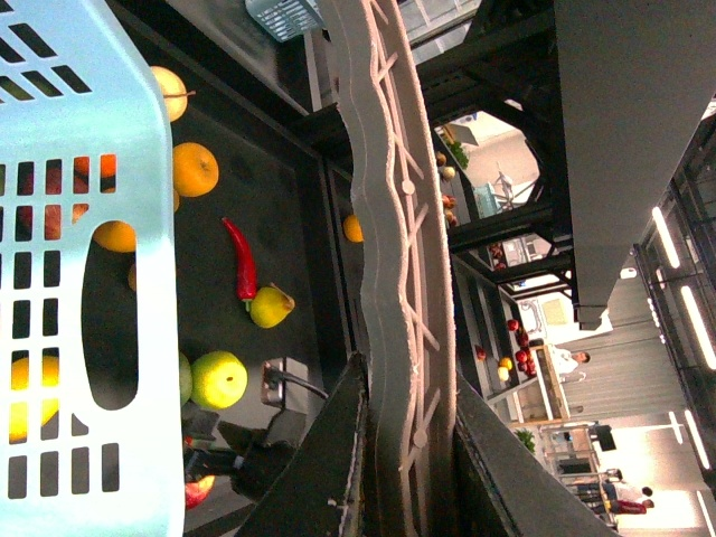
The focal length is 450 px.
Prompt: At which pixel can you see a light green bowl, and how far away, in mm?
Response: light green bowl not visible

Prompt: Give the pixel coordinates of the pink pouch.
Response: no pink pouch visible

